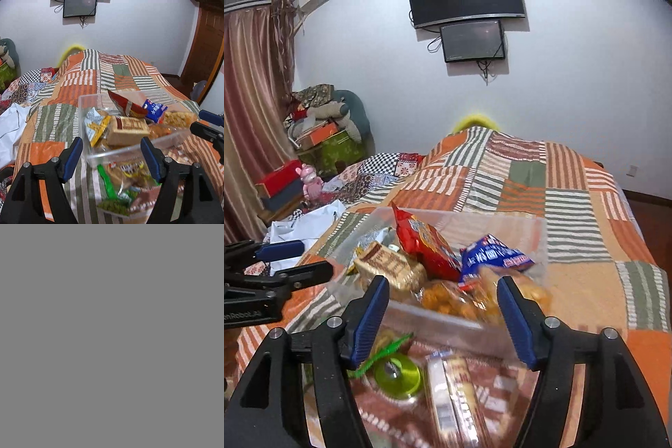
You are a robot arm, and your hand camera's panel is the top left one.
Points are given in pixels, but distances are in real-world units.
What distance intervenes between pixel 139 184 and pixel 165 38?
1.980 meters

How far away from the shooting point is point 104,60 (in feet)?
1.934

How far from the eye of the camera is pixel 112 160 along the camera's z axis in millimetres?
176

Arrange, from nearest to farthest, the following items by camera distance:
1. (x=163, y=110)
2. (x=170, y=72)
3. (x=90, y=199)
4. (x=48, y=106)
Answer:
1. (x=90, y=199)
2. (x=163, y=110)
3. (x=48, y=106)
4. (x=170, y=72)

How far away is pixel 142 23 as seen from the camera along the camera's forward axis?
1079mm

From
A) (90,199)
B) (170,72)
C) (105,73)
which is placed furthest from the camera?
(170,72)

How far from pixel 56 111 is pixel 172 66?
7.437 ft

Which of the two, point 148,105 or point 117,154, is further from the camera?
point 148,105

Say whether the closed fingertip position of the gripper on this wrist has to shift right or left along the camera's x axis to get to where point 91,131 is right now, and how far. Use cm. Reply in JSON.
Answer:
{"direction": "left", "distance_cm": 3.9}

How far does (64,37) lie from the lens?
1.011 m

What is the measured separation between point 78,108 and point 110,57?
55.8 centimetres

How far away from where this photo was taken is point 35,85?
0.685 metres

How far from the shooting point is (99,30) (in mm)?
1080

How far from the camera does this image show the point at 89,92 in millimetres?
433

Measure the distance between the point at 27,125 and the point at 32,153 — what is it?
4.57 inches

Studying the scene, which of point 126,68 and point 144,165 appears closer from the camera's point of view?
point 144,165

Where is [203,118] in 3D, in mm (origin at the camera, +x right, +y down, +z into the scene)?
(175, 13, 145)

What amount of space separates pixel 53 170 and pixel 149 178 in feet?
0.523

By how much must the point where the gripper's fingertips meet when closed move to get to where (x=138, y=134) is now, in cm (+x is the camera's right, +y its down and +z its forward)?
(4.5, 0.5, 4.6)

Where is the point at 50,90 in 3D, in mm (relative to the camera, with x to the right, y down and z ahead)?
(-282, -97, 422)

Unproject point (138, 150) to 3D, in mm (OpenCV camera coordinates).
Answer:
(45, 66, 170)

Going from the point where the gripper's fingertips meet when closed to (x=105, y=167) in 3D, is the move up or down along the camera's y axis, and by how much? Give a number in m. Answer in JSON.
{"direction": "down", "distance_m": 0.067}

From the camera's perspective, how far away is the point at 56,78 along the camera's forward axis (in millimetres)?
565

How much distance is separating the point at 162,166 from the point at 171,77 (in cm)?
244.4

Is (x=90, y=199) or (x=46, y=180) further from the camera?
(x=90, y=199)

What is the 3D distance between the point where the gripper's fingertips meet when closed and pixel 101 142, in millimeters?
71

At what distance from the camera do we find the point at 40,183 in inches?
5.84
